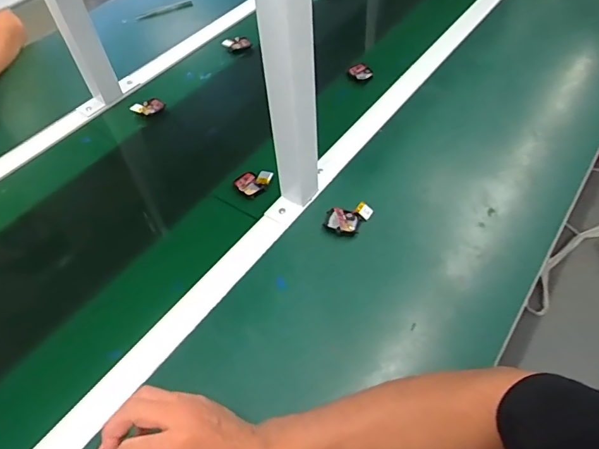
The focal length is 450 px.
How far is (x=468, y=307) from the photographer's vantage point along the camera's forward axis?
1.702ft

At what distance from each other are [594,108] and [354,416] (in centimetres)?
63.5

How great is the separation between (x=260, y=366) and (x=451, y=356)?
0.687ft

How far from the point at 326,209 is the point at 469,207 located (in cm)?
19.1

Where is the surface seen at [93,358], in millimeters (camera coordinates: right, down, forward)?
(-252, 165, 546)

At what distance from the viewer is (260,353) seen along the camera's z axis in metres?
0.50

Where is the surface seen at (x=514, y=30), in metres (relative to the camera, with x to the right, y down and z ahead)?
(0.434, -0.391, 0.901)

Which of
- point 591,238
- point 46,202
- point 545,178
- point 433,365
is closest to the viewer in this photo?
point 433,365

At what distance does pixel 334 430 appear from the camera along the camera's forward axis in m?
0.38

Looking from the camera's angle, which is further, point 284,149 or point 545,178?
point 545,178

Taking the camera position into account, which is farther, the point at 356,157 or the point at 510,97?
the point at 510,97

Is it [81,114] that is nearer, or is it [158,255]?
[158,255]

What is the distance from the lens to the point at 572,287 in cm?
117.8

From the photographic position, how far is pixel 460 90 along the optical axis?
29.98 inches

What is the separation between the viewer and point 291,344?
504mm

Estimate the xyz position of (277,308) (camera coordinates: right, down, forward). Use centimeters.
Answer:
(-2.7, 10.0, 53.2)

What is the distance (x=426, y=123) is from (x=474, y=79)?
0.13 meters

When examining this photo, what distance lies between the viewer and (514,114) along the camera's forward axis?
71.3cm

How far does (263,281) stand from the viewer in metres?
0.55

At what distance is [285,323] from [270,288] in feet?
0.16

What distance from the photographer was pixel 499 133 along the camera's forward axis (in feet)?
2.26

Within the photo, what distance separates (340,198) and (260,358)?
24.4cm

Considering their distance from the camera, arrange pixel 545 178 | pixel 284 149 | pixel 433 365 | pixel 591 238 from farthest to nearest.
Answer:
pixel 591 238 → pixel 545 178 → pixel 284 149 → pixel 433 365
